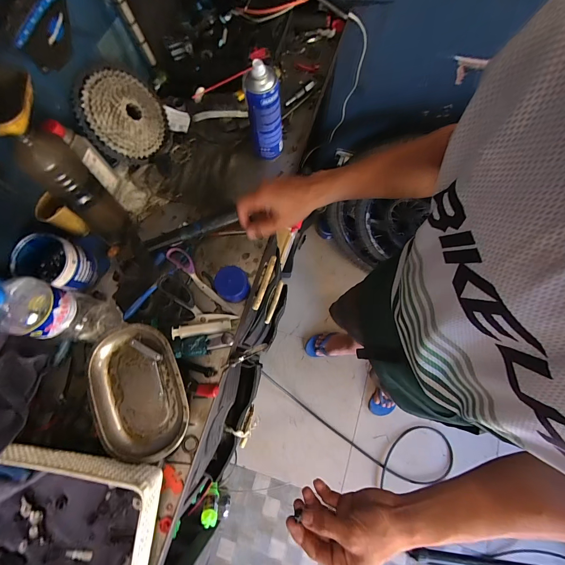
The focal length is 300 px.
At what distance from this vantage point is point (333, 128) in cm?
115.7

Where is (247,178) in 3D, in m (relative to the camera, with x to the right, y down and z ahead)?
(-0.082, -0.242, 0.688)

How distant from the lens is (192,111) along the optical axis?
710mm

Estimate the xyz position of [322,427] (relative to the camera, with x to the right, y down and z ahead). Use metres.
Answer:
(0.174, 0.635, 1.300)

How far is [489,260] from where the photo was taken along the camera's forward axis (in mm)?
237

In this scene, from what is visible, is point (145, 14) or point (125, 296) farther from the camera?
point (145, 14)

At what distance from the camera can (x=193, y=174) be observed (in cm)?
68.4

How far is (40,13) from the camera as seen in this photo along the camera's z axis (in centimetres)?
42.9

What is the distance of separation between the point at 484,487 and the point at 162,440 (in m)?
0.470

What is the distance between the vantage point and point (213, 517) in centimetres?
105.9

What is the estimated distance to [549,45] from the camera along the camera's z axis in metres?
0.186

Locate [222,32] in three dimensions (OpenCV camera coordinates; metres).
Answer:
(-0.150, -0.622, 0.738)

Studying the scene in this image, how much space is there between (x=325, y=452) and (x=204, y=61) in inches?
55.93

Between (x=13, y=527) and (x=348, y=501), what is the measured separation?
1.732 ft

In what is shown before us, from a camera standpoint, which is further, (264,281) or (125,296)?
(264,281)

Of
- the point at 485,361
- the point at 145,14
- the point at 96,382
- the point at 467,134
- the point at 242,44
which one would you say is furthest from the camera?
the point at 242,44

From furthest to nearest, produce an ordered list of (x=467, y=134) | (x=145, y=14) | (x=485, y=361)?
(x=145, y=14) → (x=485, y=361) → (x=467, y=134)

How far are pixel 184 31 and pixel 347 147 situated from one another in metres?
0.735

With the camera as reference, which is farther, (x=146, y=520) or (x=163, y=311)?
(x=163, y=311)

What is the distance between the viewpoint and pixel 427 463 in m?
1.229

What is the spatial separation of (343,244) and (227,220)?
934mm

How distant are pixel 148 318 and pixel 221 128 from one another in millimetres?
468

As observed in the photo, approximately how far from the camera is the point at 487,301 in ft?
0.817
